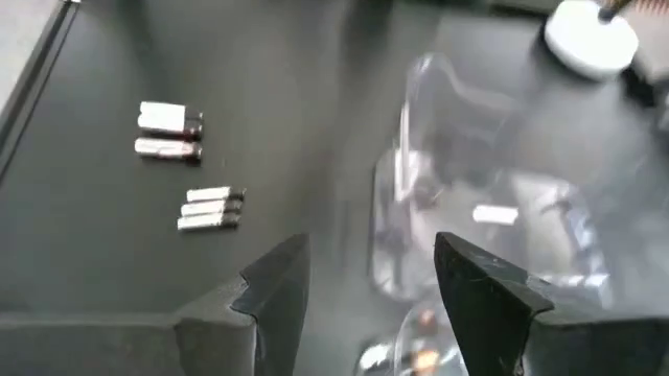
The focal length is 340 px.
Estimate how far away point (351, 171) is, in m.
0.324
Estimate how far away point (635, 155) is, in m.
0.420
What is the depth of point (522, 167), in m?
0.371
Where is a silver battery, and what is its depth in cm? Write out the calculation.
Pixel: (220, 205)
Opposite edges: (180, 210), (242, 204)
Size in pixels = √((242 − 180)² + (210 − 204)²) = 62 px
Actual size ≈ 4.8 cm
Distance from the camera = focal length × actual size ÷ size in pixels = 340 × 4.8 ÷ 62 = 26.3 cm
